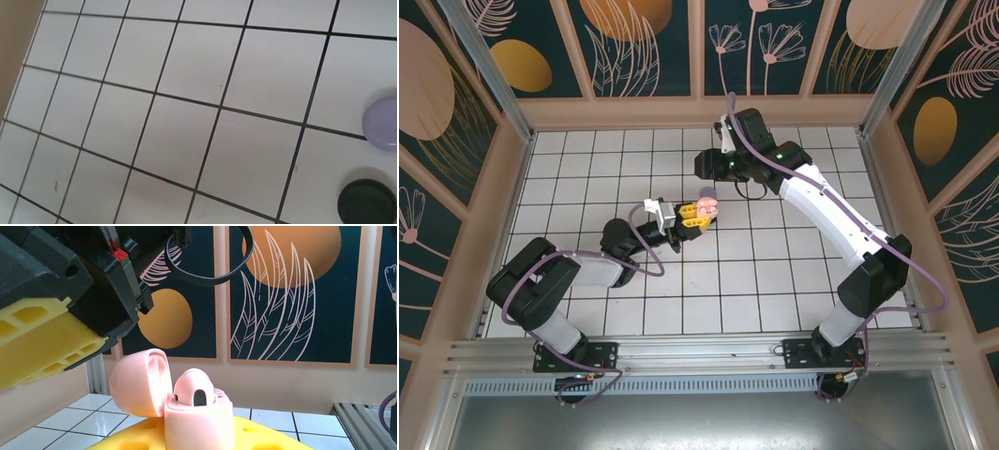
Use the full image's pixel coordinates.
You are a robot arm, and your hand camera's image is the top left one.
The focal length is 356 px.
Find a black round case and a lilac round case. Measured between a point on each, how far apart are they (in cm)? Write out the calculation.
Black round case: at (368, 208), depth ≈ 30.2 cm
Lilac round case: at (394, 123), depth ≈ 30.5 cm
Difference across the image ≈ 7.6 cm
Depth difference = 30.5 - 30.2 = 0.3 cm
Distance = √(difference across the image² + depth difference²) = √(7.6² + 0.3²) = 7.6 cm
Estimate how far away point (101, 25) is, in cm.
54.0
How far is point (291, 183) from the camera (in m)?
0.355
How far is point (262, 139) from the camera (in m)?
0.380
